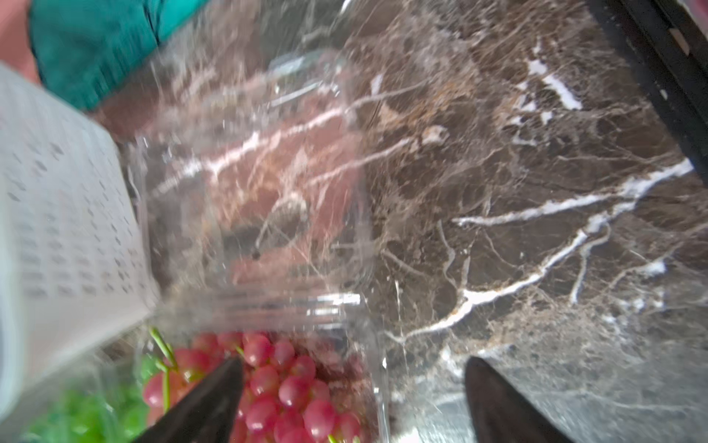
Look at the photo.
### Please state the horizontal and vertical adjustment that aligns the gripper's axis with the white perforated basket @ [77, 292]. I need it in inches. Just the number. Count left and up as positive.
[7.4, -1.0]

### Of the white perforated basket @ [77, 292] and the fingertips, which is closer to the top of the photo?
the white perforated basket @ [77, 292]

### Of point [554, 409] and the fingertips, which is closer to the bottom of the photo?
point [554, 409]

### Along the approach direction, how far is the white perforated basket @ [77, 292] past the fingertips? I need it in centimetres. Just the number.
6.9

